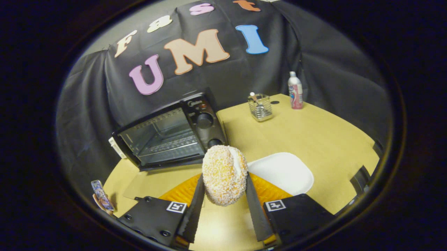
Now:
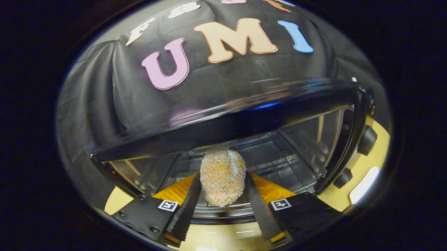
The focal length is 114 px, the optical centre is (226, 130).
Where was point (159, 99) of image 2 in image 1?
[144, 101]
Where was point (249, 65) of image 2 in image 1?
[206, 73]
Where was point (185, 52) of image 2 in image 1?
[160, 66]
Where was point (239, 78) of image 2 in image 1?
[197, 84]
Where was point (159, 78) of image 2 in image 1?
[143, 86]
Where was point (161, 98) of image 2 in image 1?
[145, 101]
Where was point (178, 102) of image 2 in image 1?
[157, 103]
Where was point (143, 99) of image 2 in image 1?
[133, 102]
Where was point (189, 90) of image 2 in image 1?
[164, 95]
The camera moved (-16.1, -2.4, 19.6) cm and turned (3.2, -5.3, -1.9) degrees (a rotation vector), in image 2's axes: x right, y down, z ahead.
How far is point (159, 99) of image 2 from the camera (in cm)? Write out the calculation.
Match in image 1: (144, 101)
Lens distortion: too large to triangulate
Depth ~ 52.8 cm
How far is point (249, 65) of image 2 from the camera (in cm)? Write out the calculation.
Match in image 1: (206, 73)
Lens distortion: too large to triangulate
Depth ~ 43.2 cm
